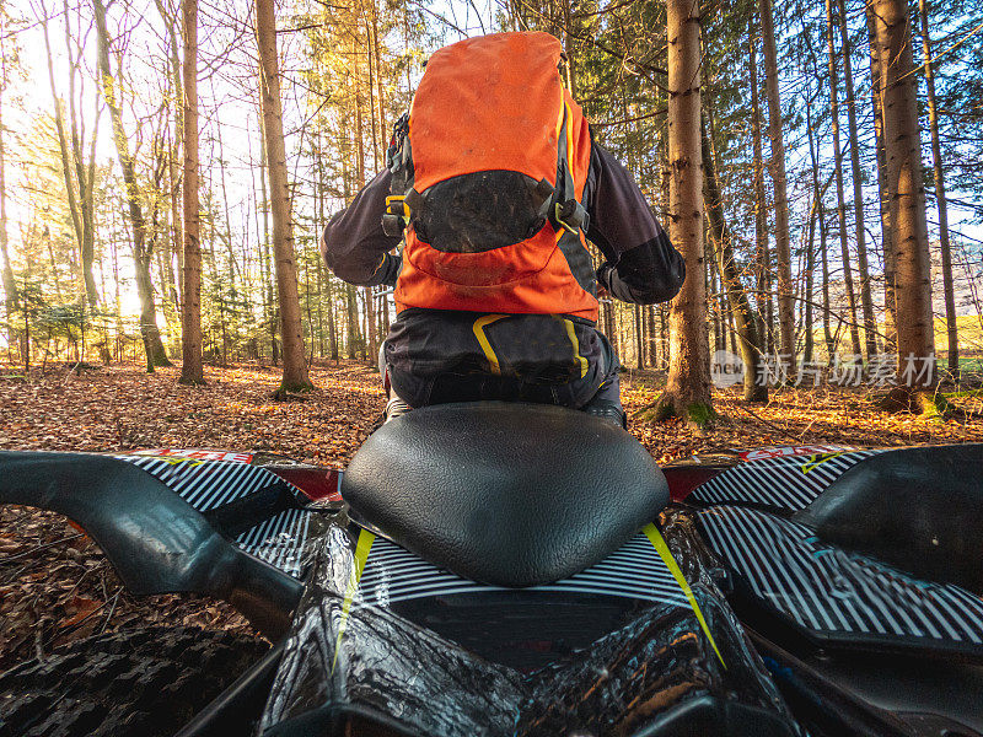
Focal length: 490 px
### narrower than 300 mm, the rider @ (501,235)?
Nope

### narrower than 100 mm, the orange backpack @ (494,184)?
Nope

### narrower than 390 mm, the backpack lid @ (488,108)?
Yep

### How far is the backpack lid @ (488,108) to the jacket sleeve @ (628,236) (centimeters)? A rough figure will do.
Around 43 cm

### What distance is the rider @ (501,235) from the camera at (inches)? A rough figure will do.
Around 30 in

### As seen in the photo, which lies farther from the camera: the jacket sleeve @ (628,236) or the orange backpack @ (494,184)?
The jacket sleeve

